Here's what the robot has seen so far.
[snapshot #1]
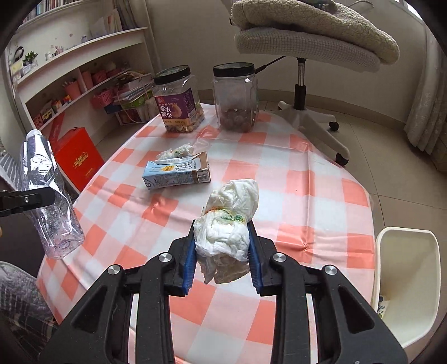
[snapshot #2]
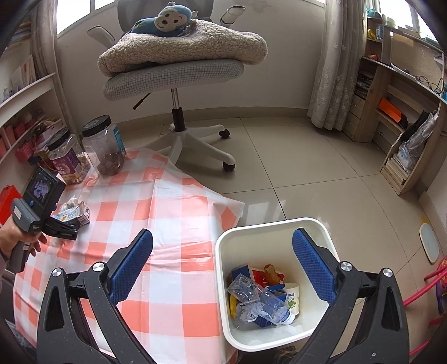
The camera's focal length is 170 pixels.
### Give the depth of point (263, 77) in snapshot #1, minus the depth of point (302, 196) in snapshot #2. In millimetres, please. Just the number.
323

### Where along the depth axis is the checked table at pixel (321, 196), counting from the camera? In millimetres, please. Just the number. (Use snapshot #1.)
250

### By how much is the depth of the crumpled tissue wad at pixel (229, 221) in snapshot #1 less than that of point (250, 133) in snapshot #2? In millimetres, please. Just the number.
998

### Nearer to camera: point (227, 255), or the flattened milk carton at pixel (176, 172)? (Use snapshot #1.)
point (227, 255)

